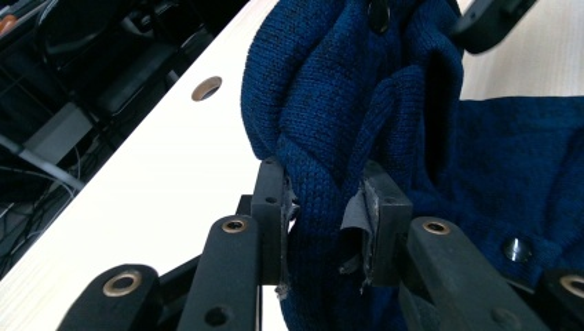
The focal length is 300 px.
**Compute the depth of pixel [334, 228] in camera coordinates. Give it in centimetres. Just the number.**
8.5

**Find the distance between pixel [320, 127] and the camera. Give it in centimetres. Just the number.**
8.8

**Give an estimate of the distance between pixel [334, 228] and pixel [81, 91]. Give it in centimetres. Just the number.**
139.1

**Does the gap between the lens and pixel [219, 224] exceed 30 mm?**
Yes

